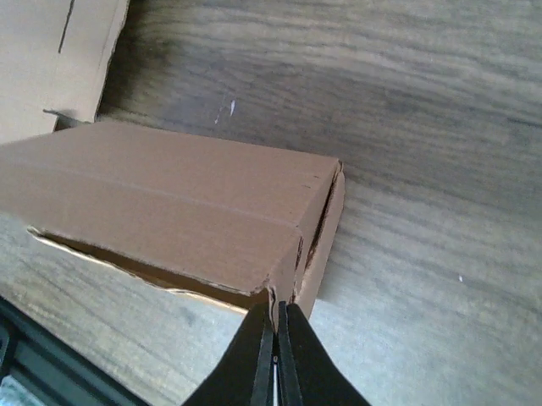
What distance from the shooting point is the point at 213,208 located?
120mm

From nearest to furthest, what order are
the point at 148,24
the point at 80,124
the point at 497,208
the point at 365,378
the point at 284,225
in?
the point at 284,225 < the point at 497,208 < the point at 365,378 < the point at 148,24 < the point at 80,124

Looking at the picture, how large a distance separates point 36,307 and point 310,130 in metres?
0.328

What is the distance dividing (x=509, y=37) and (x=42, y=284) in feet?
1.452

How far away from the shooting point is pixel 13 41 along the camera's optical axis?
36.6cm

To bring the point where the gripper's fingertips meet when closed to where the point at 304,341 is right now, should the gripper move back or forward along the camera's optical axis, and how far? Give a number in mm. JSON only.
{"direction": "back", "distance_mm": 27}

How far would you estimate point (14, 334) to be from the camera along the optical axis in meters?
0.341

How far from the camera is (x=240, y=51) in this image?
26.7 centimetres

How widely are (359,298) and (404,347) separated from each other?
41 mm

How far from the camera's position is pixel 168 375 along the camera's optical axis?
276 mm

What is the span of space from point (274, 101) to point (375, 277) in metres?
0.149

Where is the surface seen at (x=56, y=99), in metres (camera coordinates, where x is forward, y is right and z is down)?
(0.338, -0.220, -0.107)

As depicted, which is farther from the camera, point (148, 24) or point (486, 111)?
point (148, 24)

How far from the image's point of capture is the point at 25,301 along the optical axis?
0.342 meters

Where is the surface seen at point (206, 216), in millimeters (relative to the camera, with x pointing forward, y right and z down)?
(114, -22, 5)

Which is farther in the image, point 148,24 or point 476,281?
point 148,24

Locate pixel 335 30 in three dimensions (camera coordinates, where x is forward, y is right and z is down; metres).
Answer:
(0.239, 0.048, -0.126)

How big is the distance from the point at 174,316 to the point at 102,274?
86 millimetres

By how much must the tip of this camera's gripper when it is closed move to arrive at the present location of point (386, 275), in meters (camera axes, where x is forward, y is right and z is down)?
(0.124, 0.077, 0.014)

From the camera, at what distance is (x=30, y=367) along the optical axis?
1.092 ft

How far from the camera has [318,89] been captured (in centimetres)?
24.2

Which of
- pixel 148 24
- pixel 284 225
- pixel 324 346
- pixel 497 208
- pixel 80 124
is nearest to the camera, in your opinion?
pixel 324 346

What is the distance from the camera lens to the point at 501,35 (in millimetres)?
202

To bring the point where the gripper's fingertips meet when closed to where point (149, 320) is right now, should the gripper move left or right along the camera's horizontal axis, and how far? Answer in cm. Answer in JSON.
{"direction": "left", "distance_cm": 10.6}

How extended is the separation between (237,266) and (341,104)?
0.593 ft

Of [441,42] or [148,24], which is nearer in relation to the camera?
[441,42]

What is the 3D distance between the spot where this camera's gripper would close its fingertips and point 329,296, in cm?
14.7
